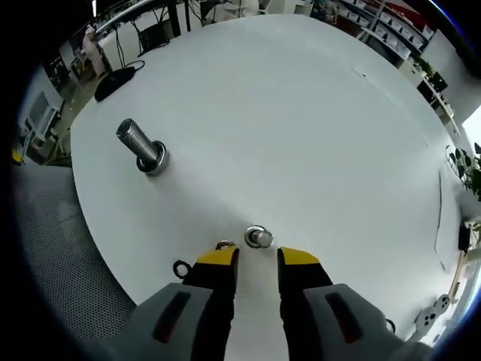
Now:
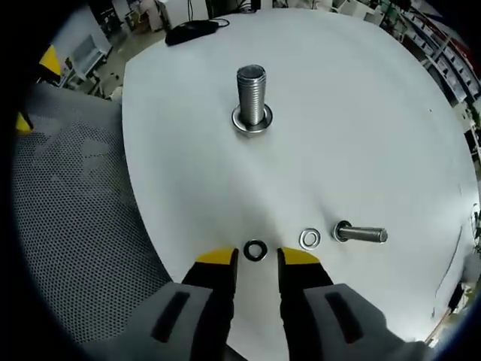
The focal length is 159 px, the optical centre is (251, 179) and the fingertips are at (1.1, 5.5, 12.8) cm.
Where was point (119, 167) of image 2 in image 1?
[79, 223]
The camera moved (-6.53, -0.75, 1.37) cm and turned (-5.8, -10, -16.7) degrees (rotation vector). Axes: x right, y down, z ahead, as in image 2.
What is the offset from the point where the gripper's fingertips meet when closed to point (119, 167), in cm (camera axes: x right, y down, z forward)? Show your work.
In image 1: (79, 223)
Lens distortion: too large to triangulate
Estimated depth ≈ 15.0 cm
Right of the camera ≈ -16.8 cm
Down from the camera ≈ -1.6 cm
Offset = (right, down, depth) - fingertips = (-16.8, -1.6, 15.0) - (1.1, 5.5, 12.8) = (-17.9, -7.1, 2.2) cm
Would closing now pinch that exact spot? no
